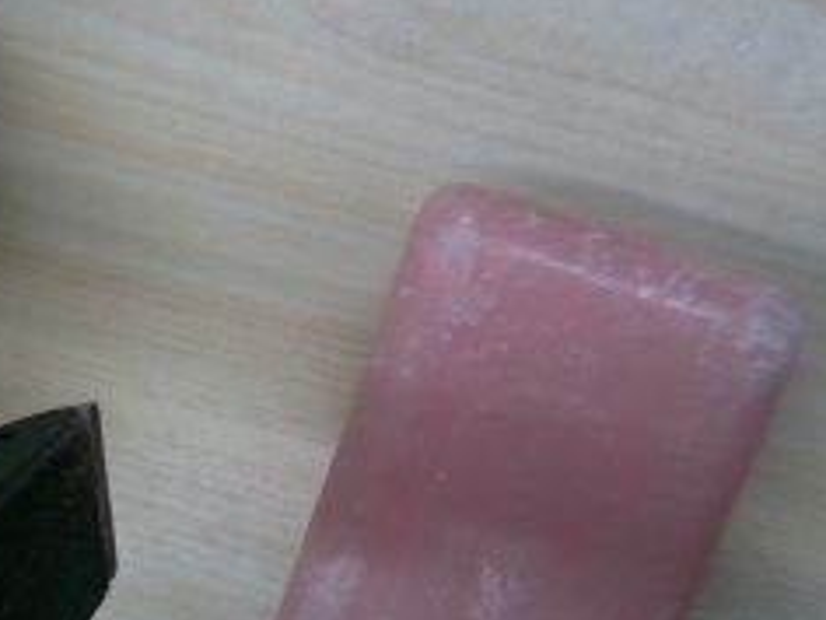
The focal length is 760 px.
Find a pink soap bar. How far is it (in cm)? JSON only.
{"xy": [575, 376], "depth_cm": 9.5}
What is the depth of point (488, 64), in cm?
12.4
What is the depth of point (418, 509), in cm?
10.0
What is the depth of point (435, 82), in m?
0.126
